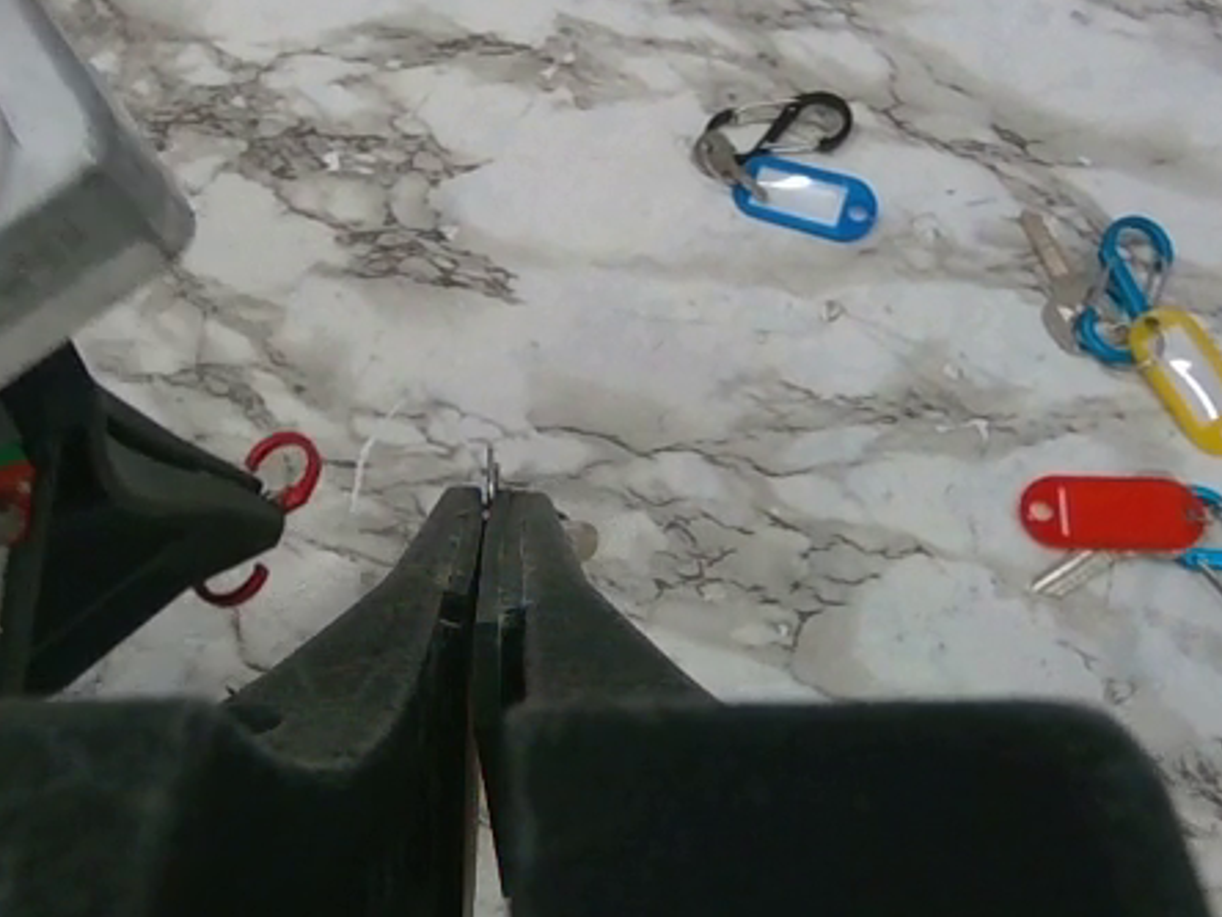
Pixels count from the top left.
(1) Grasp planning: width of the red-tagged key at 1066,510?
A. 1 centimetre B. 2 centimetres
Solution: B. 2 centimetres
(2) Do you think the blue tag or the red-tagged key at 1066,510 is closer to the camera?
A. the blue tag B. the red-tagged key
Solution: B. the red-tagged key
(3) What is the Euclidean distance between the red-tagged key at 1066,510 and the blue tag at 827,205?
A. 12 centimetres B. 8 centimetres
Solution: A. 12 centimetres
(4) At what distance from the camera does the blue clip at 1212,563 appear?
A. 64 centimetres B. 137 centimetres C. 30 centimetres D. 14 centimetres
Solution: C. 30 centimetres
